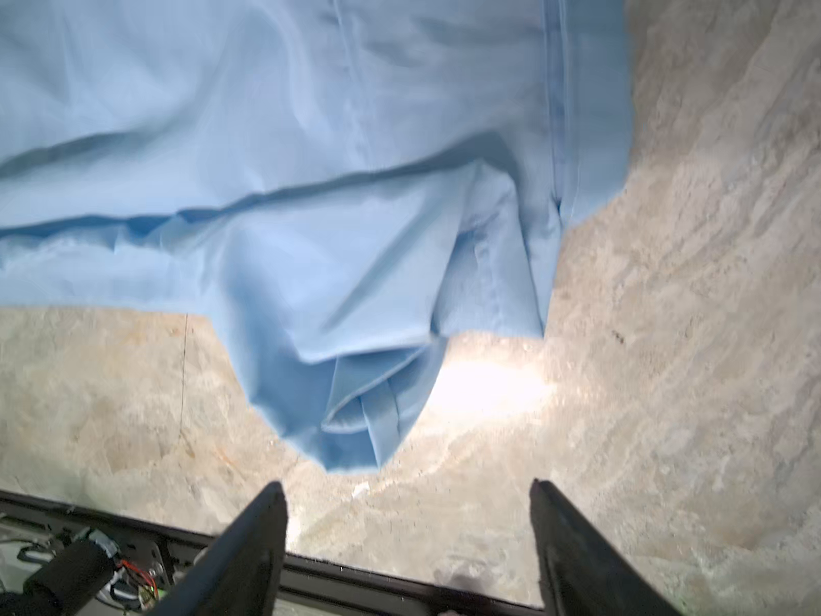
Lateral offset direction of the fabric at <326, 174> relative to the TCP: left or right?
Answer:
left
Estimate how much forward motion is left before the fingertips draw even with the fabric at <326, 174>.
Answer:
around 14.8 centimetres
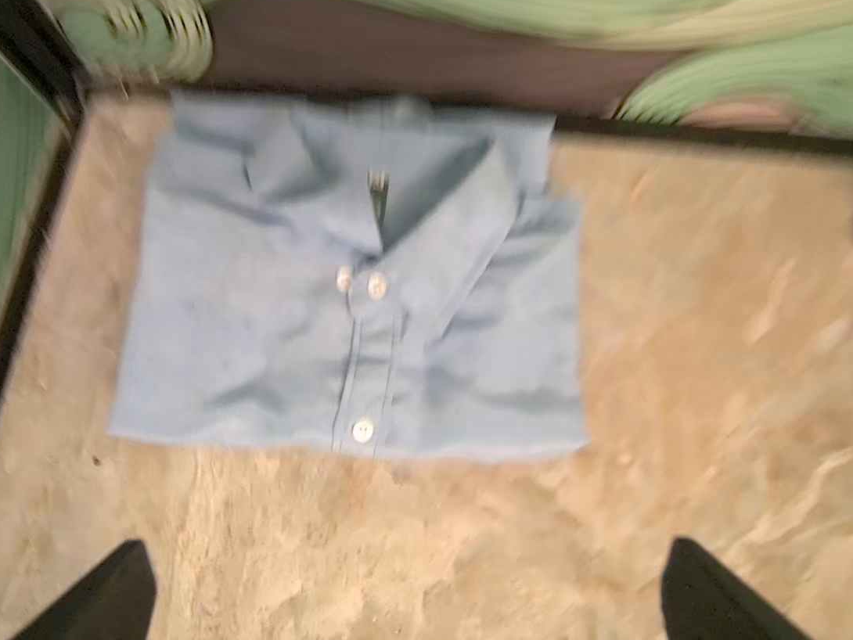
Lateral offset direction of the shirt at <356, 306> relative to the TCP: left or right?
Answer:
left
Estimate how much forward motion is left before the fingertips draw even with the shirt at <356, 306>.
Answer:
around 21.3 centimetres
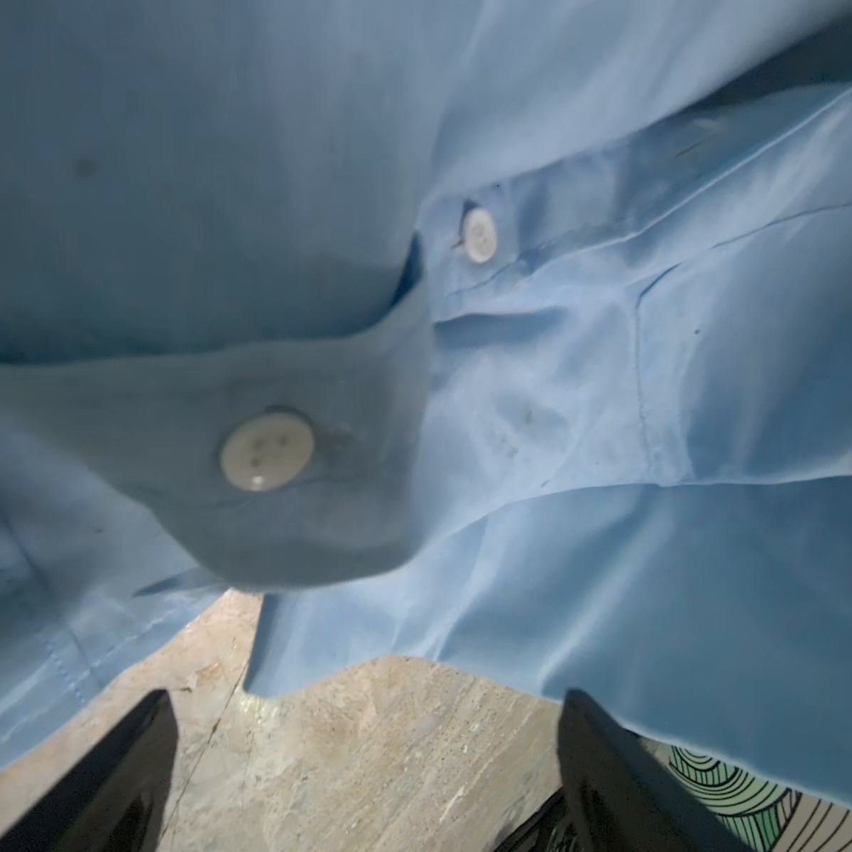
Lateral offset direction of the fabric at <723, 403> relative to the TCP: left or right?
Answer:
right
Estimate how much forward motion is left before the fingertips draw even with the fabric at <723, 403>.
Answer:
around 9.7 centimetres
